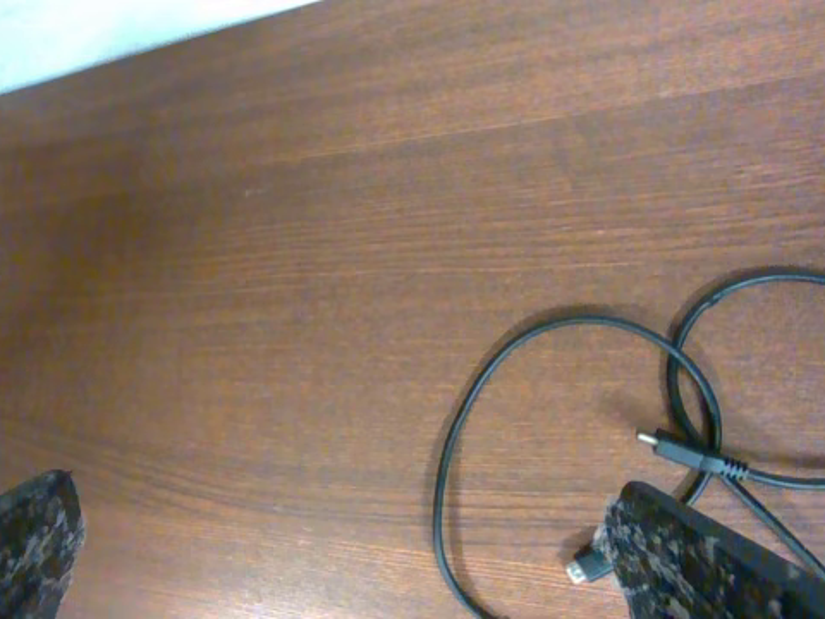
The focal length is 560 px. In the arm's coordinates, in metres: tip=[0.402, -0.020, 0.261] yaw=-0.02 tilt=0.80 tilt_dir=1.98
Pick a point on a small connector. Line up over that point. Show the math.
Small connector: pixel (674, 449)
Where the gripper would land: (529, 469)
Error right in the picture: about 0.077 m
Error up in the picture: about 0.012 m
Picture right, in the arm's axes = (cos(yaw), sin(yaw)) = (cos(-0.02), sin(-0.02)) = (1.000, -0.020)
Picture up, in the arm's axes = (-sin(yaw), cos(yaw)) = (0.020, 1.000)
Move = error right * picture right + error up * picture up = 0.077 * (1.000, -0.020) + 0.012 * (0.020, 1.000) = (0.077, 0.010) m
New position = tip + move = (0.402, -0.020) + (0.077, 0.010) = (0.479, -0.010) m
Length of the move = sqrt(0.077^2 + 0.010^2) = 0.078 m
Lined up before moving (within 0.02 m)? 0.078 >= 0.02, so no
